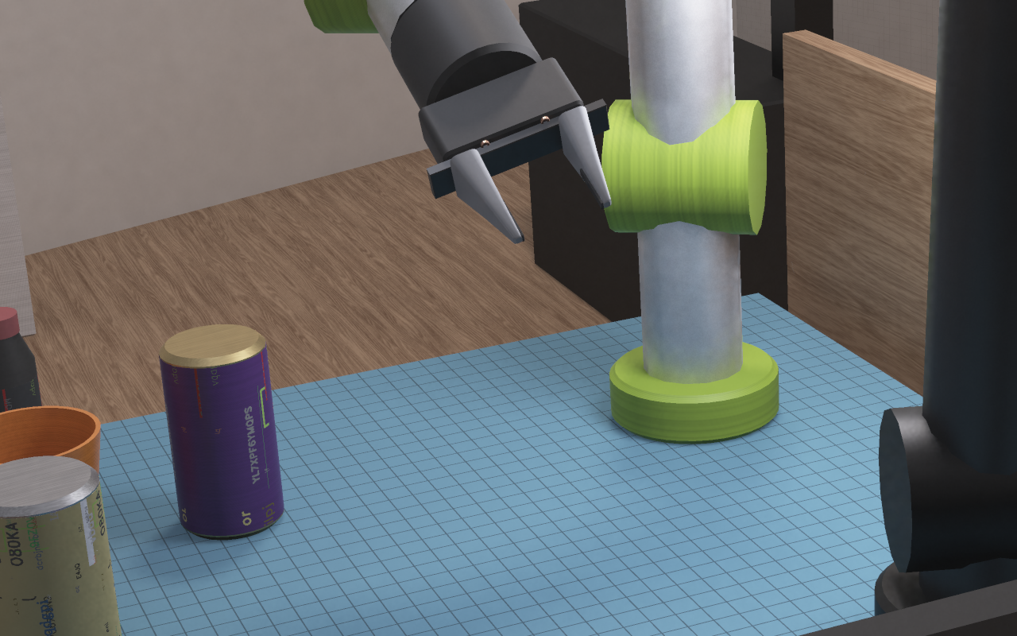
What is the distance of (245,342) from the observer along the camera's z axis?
133.9 cm

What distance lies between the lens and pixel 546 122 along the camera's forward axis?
3.714ft

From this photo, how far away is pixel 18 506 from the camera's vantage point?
116.2cm

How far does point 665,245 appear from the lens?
143.0cm

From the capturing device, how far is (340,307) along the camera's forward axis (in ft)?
12.078

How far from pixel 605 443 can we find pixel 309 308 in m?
2.260

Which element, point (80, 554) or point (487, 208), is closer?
point (487, 208)

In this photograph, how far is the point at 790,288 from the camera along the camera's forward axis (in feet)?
5.690

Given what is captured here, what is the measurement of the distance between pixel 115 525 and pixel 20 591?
217 mm

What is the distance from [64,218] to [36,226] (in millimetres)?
59

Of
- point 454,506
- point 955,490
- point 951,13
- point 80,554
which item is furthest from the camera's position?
point 454,506

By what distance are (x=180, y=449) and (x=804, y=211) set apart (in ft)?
1.886

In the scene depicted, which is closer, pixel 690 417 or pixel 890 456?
pixel 890 456

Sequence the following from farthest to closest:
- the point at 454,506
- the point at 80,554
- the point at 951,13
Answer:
the point at 454,506 > the point at 80,554 > the point at 951,13

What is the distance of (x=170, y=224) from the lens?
4.180 m

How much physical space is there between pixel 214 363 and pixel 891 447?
41.7cm

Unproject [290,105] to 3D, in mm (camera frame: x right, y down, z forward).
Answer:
(-433, -422, 4331)

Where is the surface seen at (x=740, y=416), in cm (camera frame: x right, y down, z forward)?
(15.4, 6.6, 144.7)

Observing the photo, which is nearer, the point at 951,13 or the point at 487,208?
the point at 951,13

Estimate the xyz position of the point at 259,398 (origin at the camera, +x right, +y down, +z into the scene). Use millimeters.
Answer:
(-153, 50, 1339)

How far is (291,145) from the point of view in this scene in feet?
14.288

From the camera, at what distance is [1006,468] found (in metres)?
1.103

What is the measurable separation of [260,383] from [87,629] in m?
0.209
